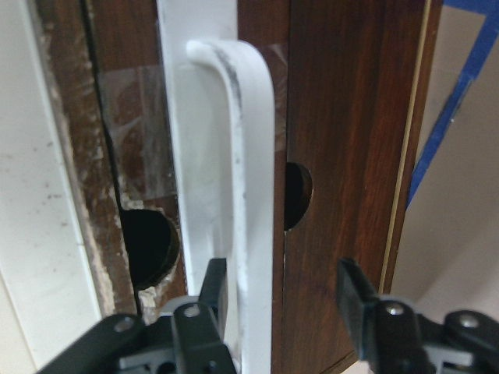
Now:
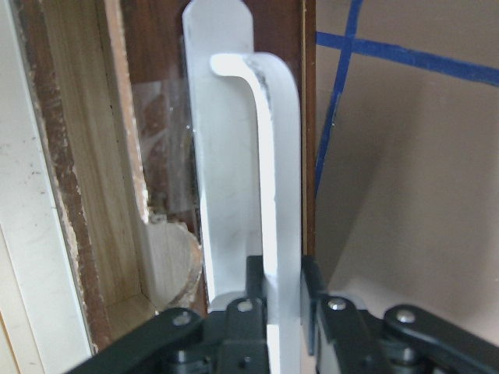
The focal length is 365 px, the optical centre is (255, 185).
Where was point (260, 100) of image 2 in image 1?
moved
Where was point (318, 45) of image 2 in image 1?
[446, 7]
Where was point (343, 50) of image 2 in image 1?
[489, 16]
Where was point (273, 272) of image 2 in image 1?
moved
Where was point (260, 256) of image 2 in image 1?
moved
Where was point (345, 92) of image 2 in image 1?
[482, 77]
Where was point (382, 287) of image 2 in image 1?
hidden
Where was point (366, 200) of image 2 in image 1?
[487, 226]
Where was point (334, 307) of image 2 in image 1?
on the gripper
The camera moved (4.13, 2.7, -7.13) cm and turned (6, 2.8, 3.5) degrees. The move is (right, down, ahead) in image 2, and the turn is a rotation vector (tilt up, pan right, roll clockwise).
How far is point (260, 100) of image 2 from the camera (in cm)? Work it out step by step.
Same point in image 1: it moved, so can't triangulate
Depth ~ 11.9 cm
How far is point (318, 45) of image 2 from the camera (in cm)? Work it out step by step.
Same point in image 1: (446, 7)
Lens distortion: small
Corrected for the turn = (446, 7) rotated by (-6, -2.8, -3.5) degrees = (407, 46)
Parallax in x = 407 - 318 = 89 px
Pixels from centre = 407 - 255 = 152 px
Depth = (focal length * move right - pixels from centre * move ahead) / parallax = (365 * 4.13 - 152 * (-7.13)) / 89 = (1507.45 - (-1083.76)) / 89 = 2591.21 / 89 = 29.1 cm
